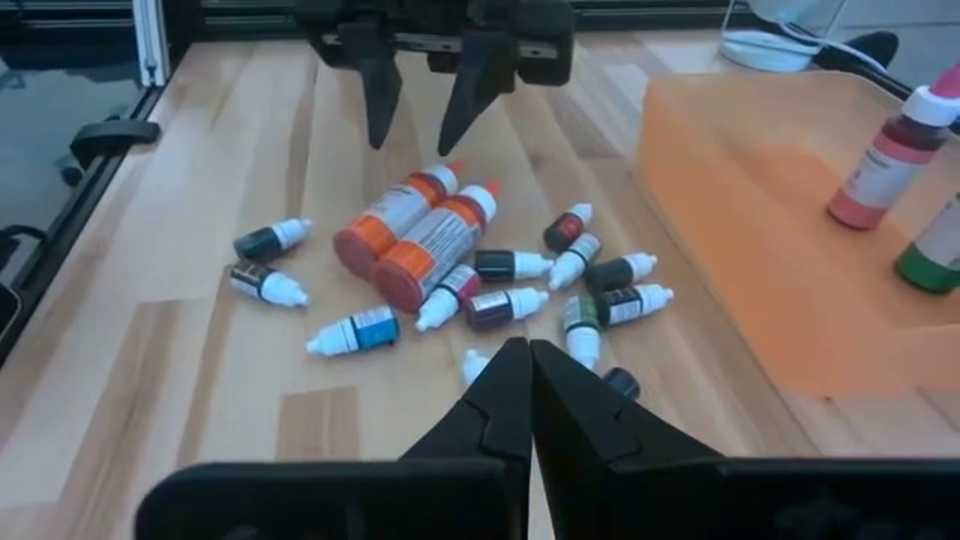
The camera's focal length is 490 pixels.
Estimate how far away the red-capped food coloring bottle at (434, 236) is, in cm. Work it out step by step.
Real size ≈ 3.3 cm
Edges: (420, 221), (459, 261)
Size in pixels = √((459 - 420)² + (261 - 221)²) = 56 px
Distance from the camera = focal length × real size / size in pixels = 490 × 3.3 / 56 = 28.9 cm
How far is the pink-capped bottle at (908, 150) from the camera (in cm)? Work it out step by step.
Real size ≈ 3.4 cm
Edges: (882, 129), (925, 164)
Size in pixels = √((925 - 882)² + (164 - 129)²) = 55 px
Distance from the camera = focal length × real size / size in pixels = 490 × 3.4 / 55 = 30.3 cm
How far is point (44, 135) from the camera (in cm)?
40.7
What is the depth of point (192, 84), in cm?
48.0
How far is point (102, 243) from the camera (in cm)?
31.6
